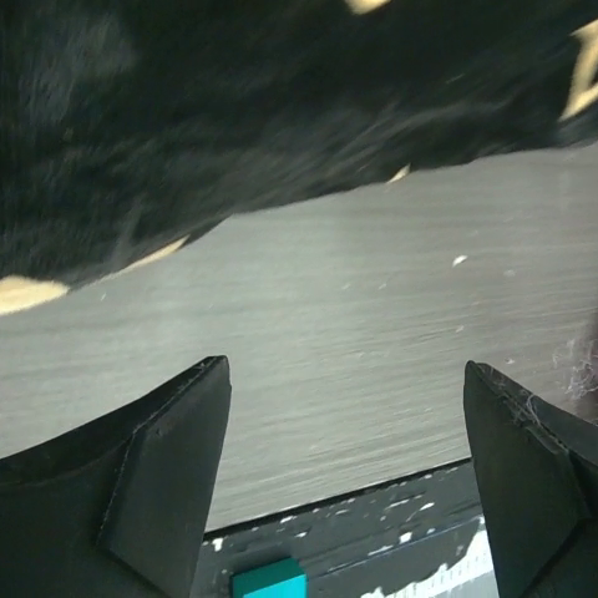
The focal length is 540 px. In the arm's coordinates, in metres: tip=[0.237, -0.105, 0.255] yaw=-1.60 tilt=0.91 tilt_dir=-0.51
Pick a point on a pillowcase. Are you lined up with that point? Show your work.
Pillowcase: at (137, 125)
Spot straight below the gripper: (162, 297)
Gap right in the picture: about -0.046 m
Gap up in the picture: about 0.067 m
Picture right, in the arm's axes = (cos(yaw), sin(yaw)) = (cos(-1.60), sin(-1.60)) = (-0.029, -1.000)
Picture up, in the arm's axes = (-sin(yaw), cos(yaw)) = (1.000, -0.029)
Move = gap right * picture right + gap up * picture up = -0.046 * (-0.029, -1.000) + 0.067 * (1.000, -0.029) = (0.068, 0.044) m
Goal = tip + move = (0.237, -0.105) + (0.068, 0.044) = (0.305, -0.061) m
Distance to move = sqrt(0.068^2 + 0.044^2) = 0.081 m
Lined up (within 0.02 m)? 0.081 >= 0.02, so no
